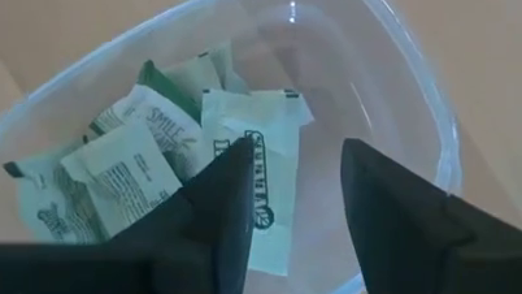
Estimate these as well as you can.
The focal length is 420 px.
(1) If the pale green-and-white packet seen at (264, 115) were nudged slightly to the right in the image, would the gap between it and the pale green packet seen at (120, 164) in the photo shrink?
Solution: no
(2) Does a band rising from the image's bottom edge touch the pale green packet seen at (120, 164) before it touches the pale green-and-white packet seen at (264, 115)?
Solution: yes
(3) After rotating the photo 90 degrees counterclockwise, is the pale green-and-white packet seen at (264, 115) higher or lower than the pale green packet seen at (120, 164)?
Solution: higher
(4) Suppose the gripper picks items starting from the bottom of the frame and working up. Which of the pale green-and-white packet seen at (264, 115) or the pale green packet seen at (120, 164) does it pick first?
Solution: the pale green packet
